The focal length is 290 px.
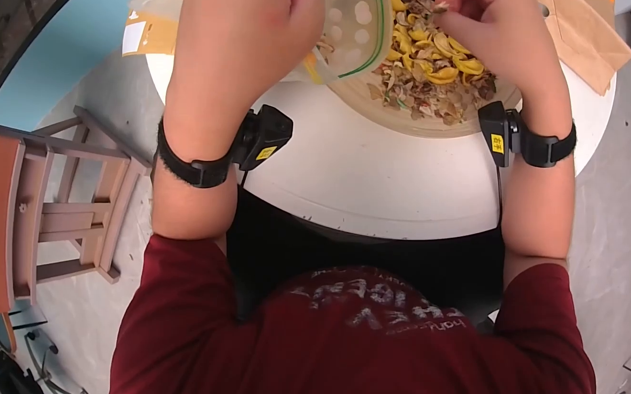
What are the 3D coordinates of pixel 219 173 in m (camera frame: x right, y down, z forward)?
(-0.073, -0.016, 0.214)

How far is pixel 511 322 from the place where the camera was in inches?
9.28

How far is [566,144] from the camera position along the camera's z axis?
189 millimetres

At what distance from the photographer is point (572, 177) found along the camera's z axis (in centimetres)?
21.7

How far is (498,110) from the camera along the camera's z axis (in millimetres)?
227

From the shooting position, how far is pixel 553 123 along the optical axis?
7.07 inches

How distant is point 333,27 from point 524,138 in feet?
0.698

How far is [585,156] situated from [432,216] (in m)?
0.281

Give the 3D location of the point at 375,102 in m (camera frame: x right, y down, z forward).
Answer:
(0.061, -0.098, 0.290)

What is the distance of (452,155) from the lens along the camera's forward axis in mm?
322

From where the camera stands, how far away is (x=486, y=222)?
323 millimetres

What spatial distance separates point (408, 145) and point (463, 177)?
8.0cm

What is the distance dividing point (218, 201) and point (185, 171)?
0.102 m

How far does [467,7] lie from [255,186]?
0.988 feet

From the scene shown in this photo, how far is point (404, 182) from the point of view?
0.330m

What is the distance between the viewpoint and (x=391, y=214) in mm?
335

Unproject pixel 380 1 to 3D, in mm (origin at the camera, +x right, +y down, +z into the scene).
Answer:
(51, -163, 201)
